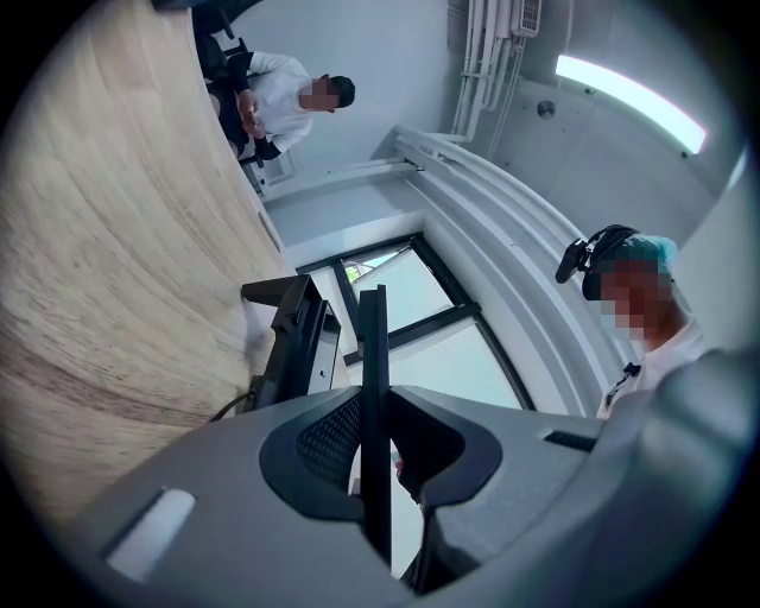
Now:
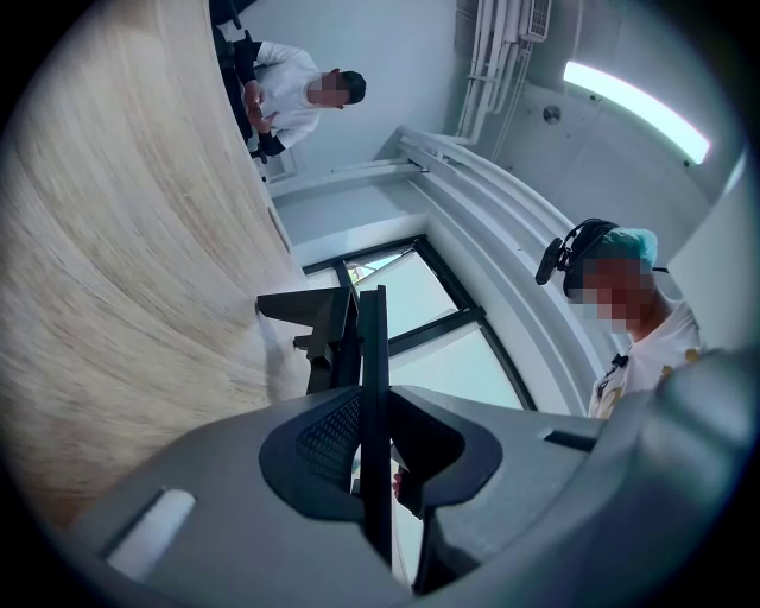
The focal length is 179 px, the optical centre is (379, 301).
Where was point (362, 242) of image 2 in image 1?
[359, 241]
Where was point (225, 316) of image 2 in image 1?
[214, 296]
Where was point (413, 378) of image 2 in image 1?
[411, 375]
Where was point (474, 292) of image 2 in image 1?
[469, 289]
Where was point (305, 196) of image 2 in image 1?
[304, 197]
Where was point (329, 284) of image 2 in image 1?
[327, 282]
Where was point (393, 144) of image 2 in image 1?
[389, 143]
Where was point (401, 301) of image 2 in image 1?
[398, 298]
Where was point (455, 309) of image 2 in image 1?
[450, 305]
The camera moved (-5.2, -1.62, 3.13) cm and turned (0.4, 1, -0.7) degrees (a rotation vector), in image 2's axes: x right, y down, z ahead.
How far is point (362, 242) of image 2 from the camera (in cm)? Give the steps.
In image 1: (359, 241)
Lens distortion: small
With the camera's turn undone = (359, 241) rotated by (-0.4, -1, 0.7) degrees = (357, 242)
Parallax in x = 357 - 362 = -5 px, too small to triangulate
Depth by eye ≈ 149.0 cm
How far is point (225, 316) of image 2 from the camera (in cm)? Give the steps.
In image 1: (214, 296)
Lens distortion: too large to triangulate
Depth by eye ≈ 10.2 cm
